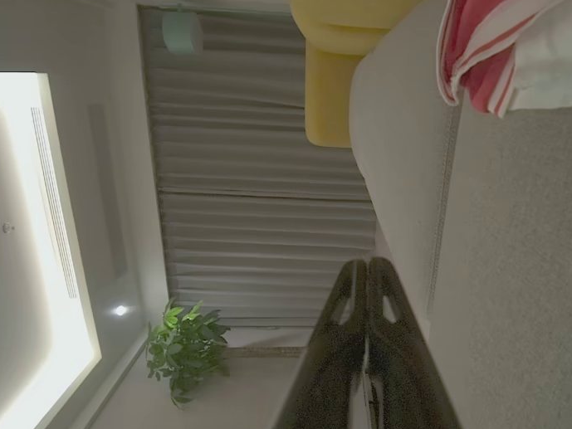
What distance is there between the spot at (242,139) and the spot at (227,202)?
A. 2 feet
B. 1 foot
A
What's the distance from my viewpoint to the spot at (176,365)?
A. 3 feet
B. 11 feet
C. 23 feet
D. 6 feet
B
Answer this for the image: the spot at (429,24) closer to the camera than the spot at (242,139)?
A. No
B. Yes
B
How distant is the spot at (176,365) from the spot at (7,358) in feet? No need to be exact.
4 feet
Give the depth of the spot at (7,358) relative to the camera.
A. 10 feet
B. 6 feet
C. 16 feet
A
How much distance lies between the spot at (554,2) and the spot at (429,24), point to point?
A. 1 foot
B. 2 feet
B
How far is the spot at (227,202) from me, looking through this camera?
A. 9 feet
B. 13 feet
C. 6 feet
D. 5 feet
B
